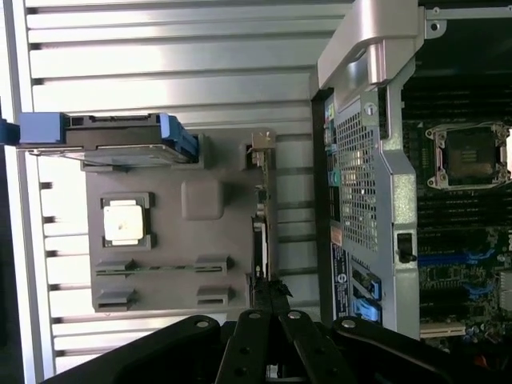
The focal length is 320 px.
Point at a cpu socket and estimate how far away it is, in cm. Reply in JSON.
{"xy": [470, 152], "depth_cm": 35.7}
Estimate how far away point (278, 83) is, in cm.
36.7
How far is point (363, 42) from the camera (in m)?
0.21
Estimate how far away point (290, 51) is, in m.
0.37
